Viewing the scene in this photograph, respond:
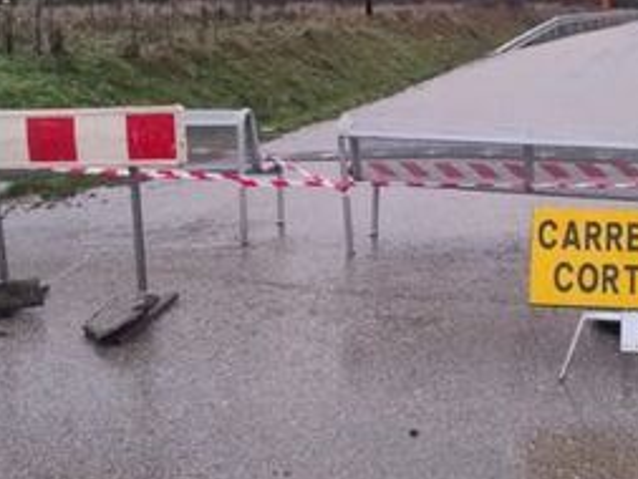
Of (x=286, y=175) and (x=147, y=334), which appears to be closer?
(x=147, y=334)

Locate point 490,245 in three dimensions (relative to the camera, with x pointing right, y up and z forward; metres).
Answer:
(1.35, -0.05, 10.39)

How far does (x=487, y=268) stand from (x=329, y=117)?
11.9m

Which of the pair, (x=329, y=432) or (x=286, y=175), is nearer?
(x=329, y=432)

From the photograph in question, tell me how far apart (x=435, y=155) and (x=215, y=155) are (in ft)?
6.12

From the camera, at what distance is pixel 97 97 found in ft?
64.4

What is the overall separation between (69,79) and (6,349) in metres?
12.6

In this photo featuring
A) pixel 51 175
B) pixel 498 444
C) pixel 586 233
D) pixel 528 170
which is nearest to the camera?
pixel 498 444

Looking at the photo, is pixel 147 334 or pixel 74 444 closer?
pixel 74 444

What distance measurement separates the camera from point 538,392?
677 centimetres

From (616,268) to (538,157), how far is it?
221cm

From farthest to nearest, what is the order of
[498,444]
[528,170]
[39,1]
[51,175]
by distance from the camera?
[39,1] → [51,175] → [528,170] → [498,444]

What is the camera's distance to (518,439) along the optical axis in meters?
6.10

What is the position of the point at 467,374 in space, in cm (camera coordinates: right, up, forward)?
(79, -72, 708)

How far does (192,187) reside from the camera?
13.4 m

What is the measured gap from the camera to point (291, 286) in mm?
9087

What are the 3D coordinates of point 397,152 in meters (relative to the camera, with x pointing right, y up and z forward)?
(0.58, 0.64, 9.75)

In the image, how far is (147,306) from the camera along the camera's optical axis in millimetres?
8235

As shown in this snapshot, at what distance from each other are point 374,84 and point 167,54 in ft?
21.7

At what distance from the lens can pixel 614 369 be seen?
7143mm

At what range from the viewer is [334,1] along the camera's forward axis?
139ft

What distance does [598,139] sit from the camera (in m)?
9.25

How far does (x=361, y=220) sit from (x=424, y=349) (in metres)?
4.01
